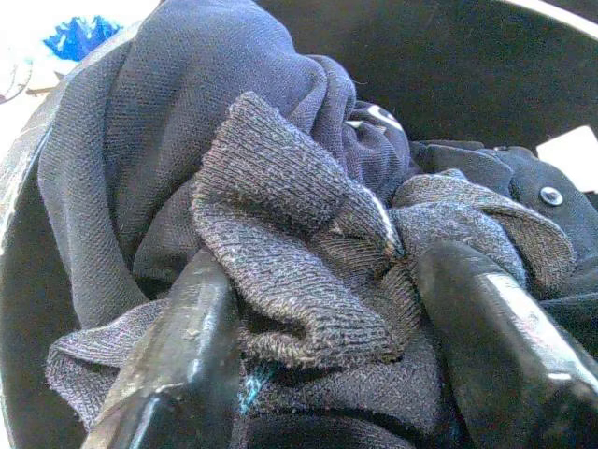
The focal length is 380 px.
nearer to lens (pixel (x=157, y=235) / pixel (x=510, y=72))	pixel (x=157, y=235)
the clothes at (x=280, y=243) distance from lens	9.4 centimeters
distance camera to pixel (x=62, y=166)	10.9 centimeters
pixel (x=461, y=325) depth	7.8 centimeters
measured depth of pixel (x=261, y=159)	9.1 centimeters
